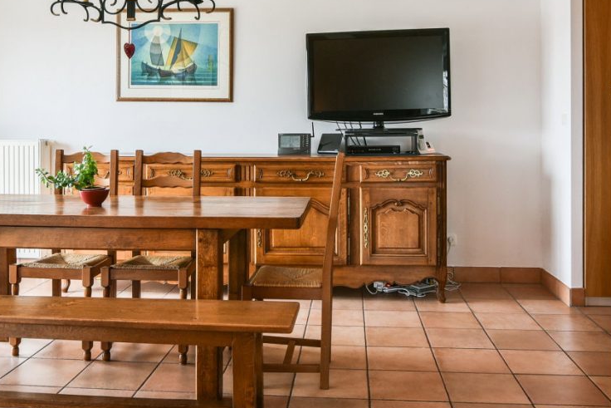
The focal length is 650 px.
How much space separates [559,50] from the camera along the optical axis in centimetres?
413

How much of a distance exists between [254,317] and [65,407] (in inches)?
30.2

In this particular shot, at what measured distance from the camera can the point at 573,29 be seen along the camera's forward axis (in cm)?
392

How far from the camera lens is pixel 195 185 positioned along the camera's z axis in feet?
11.4

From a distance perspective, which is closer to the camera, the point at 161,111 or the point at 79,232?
the point at 79,232

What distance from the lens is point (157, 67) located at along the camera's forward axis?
474 cm

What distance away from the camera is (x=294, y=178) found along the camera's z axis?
4297 mm

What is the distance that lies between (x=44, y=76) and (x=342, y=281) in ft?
9.07

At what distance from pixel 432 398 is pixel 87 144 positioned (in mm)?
3299

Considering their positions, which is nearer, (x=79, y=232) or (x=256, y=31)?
(x=79, y=232)

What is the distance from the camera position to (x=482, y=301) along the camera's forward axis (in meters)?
4.31

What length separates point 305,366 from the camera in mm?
2713

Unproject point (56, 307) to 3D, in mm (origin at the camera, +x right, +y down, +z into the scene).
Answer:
(-912, 368, 2416)

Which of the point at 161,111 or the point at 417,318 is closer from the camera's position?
the point at 417,318

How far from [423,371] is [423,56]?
2.25m

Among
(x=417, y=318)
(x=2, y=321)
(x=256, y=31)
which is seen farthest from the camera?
(x=256, y=31)

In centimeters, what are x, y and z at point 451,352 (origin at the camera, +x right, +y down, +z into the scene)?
(71, 71, 332)

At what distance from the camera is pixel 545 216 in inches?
180

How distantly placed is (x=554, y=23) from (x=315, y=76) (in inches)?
64.6

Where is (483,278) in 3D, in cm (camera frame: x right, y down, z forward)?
(127, 51, 477)

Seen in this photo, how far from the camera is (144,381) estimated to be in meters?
2.91

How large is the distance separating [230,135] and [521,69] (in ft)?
7.08

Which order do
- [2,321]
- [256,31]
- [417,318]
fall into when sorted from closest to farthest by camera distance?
[2,321] < [417,318] < [256,31]
